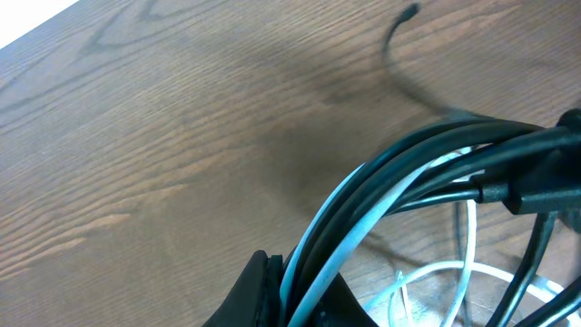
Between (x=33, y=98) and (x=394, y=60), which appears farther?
(x=33, y=98)

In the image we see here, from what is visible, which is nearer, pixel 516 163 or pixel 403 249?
pixel 516 163

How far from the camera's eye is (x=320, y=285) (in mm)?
69

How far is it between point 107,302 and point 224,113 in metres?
0.232

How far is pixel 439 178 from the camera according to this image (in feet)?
0.238

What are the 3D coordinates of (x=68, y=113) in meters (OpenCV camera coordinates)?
(-0.293, -0.065, 0.382)

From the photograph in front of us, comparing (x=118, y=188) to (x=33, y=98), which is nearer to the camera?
(x=118, y=188)

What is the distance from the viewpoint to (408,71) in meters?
0.290

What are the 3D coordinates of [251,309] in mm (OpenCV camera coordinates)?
(-9, 31, 63)

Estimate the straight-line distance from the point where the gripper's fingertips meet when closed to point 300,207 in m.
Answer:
0.186

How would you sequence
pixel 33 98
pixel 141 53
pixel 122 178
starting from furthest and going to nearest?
pixel 33 98, pixel 141 53, pixel 122 178

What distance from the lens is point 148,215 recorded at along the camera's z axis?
1.039 feet

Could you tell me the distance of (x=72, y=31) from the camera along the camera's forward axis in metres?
0.420

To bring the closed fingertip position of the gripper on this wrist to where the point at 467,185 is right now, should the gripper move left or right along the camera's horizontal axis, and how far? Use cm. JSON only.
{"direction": "right", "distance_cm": 4.7}

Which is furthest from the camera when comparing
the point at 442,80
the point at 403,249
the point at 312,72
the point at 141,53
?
the point at 141,53

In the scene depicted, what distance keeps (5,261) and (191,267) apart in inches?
9.61

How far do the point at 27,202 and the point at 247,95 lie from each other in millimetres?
306

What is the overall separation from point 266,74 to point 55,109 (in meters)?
0.295

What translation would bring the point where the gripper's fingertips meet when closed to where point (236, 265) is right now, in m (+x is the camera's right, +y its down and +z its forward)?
(-0.053, 0.064, 0.186)

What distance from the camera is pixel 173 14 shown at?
382 mm

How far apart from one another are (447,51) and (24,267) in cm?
51.8

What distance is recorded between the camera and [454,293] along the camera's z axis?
23.6 cm

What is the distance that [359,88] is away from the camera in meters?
0.298

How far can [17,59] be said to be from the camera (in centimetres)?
43.2

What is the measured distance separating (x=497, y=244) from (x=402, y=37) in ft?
0.696

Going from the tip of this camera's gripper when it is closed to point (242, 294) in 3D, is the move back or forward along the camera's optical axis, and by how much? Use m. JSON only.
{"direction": "back", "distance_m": 0.028}

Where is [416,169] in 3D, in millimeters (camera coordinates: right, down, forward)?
(29, 1, 70)
